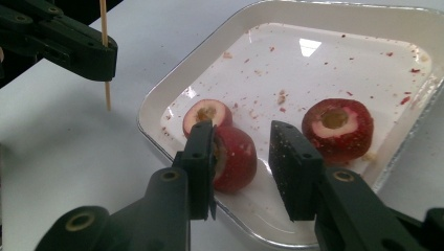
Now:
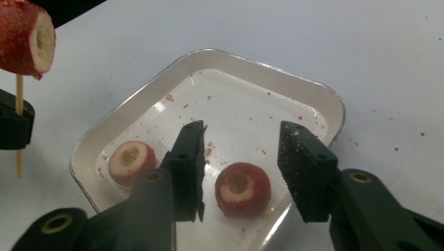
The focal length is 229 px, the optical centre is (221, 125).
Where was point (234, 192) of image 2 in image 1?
[330, 127]
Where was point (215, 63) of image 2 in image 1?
[273, 15]
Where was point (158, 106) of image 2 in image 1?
[216, 64]
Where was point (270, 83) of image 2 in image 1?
[345, 23]
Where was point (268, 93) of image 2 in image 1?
[342, 35]
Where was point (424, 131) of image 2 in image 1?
out of view
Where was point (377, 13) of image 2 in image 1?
out of view
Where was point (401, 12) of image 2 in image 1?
out of view
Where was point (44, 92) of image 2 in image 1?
hidden
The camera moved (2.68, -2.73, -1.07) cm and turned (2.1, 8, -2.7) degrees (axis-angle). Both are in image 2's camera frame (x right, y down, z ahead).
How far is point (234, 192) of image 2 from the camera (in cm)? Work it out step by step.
In image 1: (330, 127)
Lens distortion: small
With the camera's turn undone = (330, 127) rotated by (-2.1, -8, 2.7) degrees = (293, 139)
Parallax in x = 293 - 234 = 59 px
Pixels from centre = 293 - 221 = 72 px
Depth = (focal length · move right - pixels from centre · move ahead) / parallax = (229 · 2.68 - 72 · (-1.07)) / 59 = (613.72 - (-77.04)) / 59 = 690.76 / 59 = 11.7 cm
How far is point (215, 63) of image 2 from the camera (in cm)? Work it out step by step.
In image 1: (273, 15)
Lens distortion: small
With the camera's turn undone = (273, 15) rotated by (-2.1, -8, 2.7) degrees = (244, 29)
Parallax in y = 29 - 63 = -34 px
Pixels from centre = 29 - 125 = -96 px
Depth = (focal length · move down - pixels from centre · move ahead) / parallax = (229 · (-2.73) - (-96) · (-1.07)) / (-34) = (-625.17 - 102.72) / (-34) = -727.89 / (-34) = 21.4 cm
